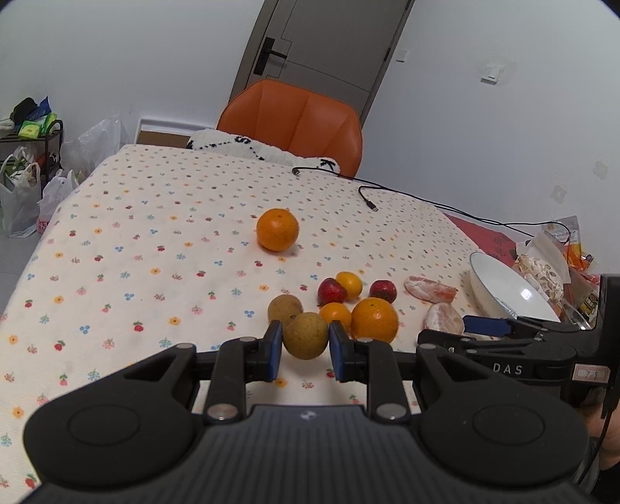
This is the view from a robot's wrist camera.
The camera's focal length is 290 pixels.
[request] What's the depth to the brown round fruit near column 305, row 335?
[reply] 14.7 centimetres
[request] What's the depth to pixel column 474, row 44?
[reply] 95.6 centimetres
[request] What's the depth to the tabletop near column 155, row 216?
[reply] 26.1 centimetres
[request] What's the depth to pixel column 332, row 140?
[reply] 90.6 centimetres
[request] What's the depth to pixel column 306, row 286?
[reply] 25.7 centimetres
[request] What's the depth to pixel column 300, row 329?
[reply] 14.8 centimetres
